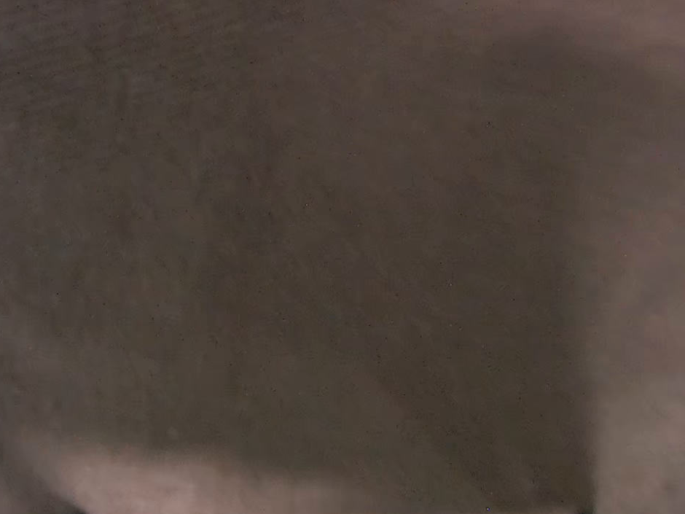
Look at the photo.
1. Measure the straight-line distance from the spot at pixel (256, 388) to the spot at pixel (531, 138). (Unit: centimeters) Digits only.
6.0
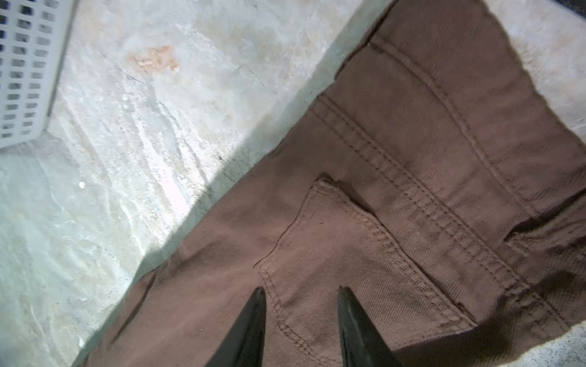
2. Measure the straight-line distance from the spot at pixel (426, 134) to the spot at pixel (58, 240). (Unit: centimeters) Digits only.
43.0
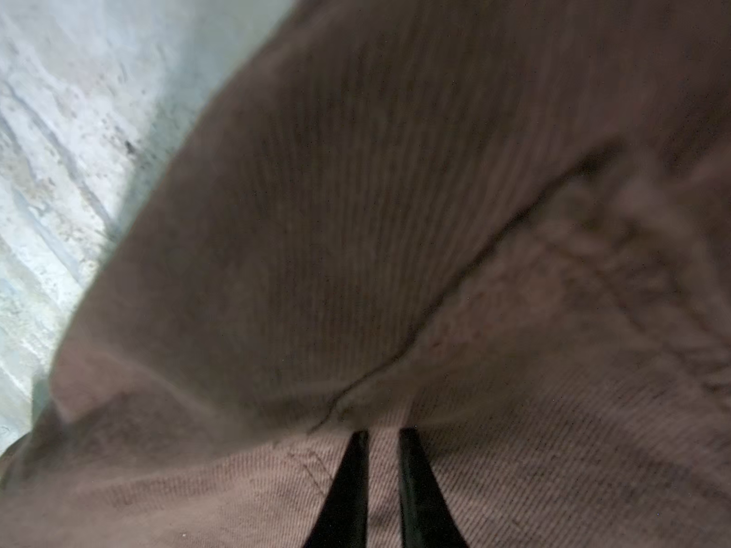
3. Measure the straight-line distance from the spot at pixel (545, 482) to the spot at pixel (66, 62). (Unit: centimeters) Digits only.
16.1
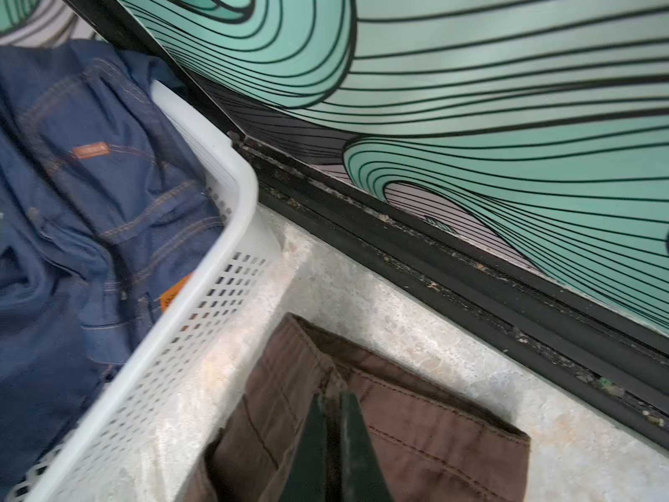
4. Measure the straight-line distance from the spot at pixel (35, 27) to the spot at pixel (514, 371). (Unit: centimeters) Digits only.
48.4
